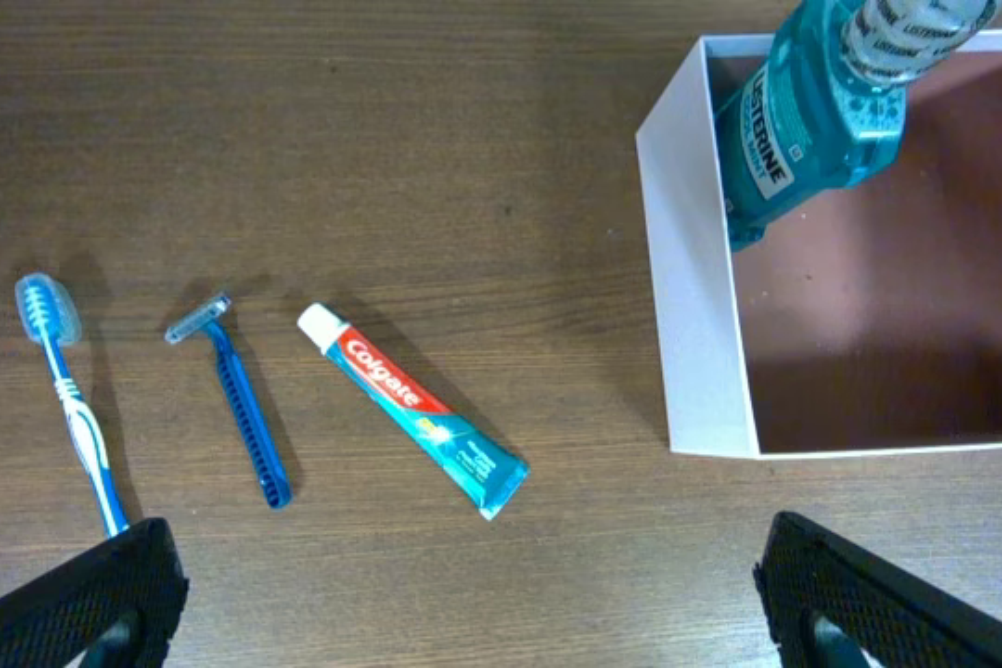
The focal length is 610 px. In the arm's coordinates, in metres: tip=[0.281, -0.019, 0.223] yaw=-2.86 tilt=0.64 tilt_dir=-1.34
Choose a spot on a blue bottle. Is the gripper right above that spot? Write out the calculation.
Blue bottle: at (811, 121)
Spot straight below the gripper: (455, 479)
Error right in the picture ≈ 0.136 m
Error up in the picture ≈ 0.143 m
Picture right, in the arm's axes = (cos(yaw), sin(yaw)) = (cos(-2.86), sin(-2.86)) = (-0.961, -0.278)
Picture up, in the arm's axes = (-sin(yaw), cos(yaw)) = (0.278, -0.961)
Move = error right × picture right + error up × picture up = 0.136 × (-0.961, -0.278) + 0.143 × (0.278, -0.961) = (-0.091, -0.175) m
New position = tip + move = (0.281, -0.019) + (-0.091, -0.175) = (0.190, -0.194) m
Distance to move = √((-0.091)² + (-0.175)²) = 0.197 m
Lined up (within 0.02 m)? 0.197 ≥ 0.02, so no
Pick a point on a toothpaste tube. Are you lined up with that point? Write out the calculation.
Toothpaste tube: at (481, 466)
Spot straight below the gripper: (455, 479)
Error right in the picture ≈ 0.013 m
Error up in the picture ≈ 0.007 m
Picture right, in the arm's axes = (cos(yaw), sin(yaw)) = (cos(-2.86), sin(-2.86)) = (-0.961, -0.278)
Picture up, in the arm's axes = (-sin(yaw), cos(yaw)) = (0.278, -0.961)
Move = error right × picture right + error up × picture up = 0.013 × (-0.961, -0.278) + 0.007 × (0.278, -0.961) = (-0.011, -0.010) m
New position = tip + move = (0.281, -0.019) + (-0.011, -0.010) = (0.270, -0.029) m
Distance to move = √((-0.011)² + (-0.010)²) = 0.015 m
Lined up (within 0.02 m)? 0.015 < 0.02, so yes
